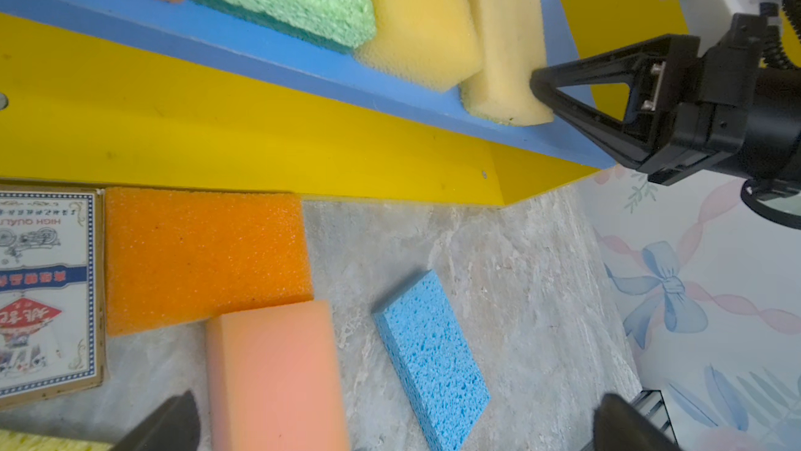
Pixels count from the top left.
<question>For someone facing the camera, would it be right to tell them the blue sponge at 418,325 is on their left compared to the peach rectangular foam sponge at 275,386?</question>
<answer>Yes.</answer>
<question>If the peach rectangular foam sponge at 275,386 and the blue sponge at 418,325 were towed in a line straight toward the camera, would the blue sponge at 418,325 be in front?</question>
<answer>No.</answer>
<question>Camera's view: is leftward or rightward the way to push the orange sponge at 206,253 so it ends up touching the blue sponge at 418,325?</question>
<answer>Rightward.</answer>
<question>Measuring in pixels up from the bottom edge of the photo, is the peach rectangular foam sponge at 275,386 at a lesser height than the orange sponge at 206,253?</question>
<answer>Yes.</answer>
